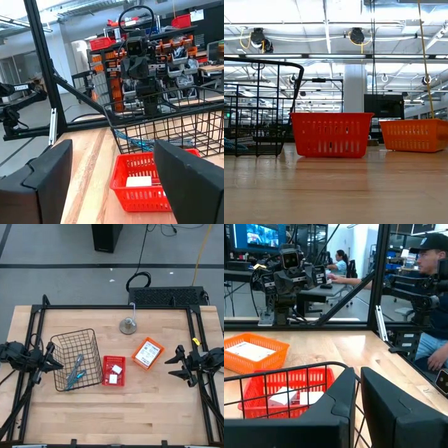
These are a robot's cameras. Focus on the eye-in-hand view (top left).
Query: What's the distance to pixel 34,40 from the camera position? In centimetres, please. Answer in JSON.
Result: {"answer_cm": 70.2}
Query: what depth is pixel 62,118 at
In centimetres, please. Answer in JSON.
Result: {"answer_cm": 78.8}
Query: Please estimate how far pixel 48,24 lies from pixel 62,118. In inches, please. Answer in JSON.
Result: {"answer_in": 188.5}
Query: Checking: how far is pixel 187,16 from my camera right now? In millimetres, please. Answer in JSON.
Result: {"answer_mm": 2146}
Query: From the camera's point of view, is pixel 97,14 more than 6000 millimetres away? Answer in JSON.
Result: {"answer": false}
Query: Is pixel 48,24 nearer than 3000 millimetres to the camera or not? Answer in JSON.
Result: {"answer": false}
